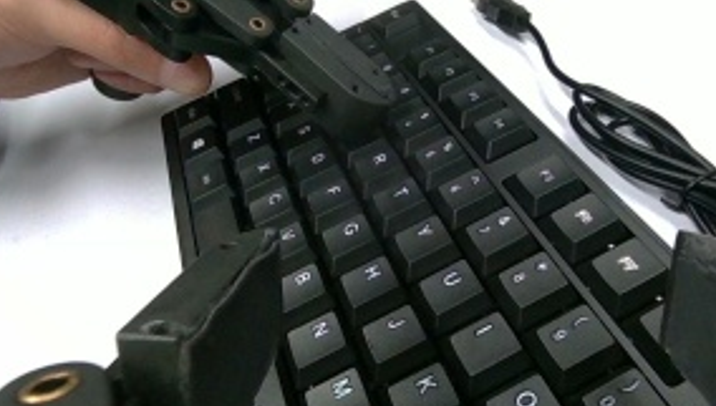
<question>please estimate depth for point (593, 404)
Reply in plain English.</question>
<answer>The camera sees point (593, 404) at a depth of 11.2 centimetres.</answer>
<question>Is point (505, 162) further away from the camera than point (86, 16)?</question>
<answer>No.</answer>
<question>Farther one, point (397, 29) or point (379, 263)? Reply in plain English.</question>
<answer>Of point (397, 29) and point (379, 263), the one with the larger depth is point (397, 29).</answer>
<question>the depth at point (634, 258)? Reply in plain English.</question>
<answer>The camera sees point (634, 258) at a depth of 13.0 centimetres.</answer>
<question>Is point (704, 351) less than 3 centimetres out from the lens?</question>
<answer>No.</answer>
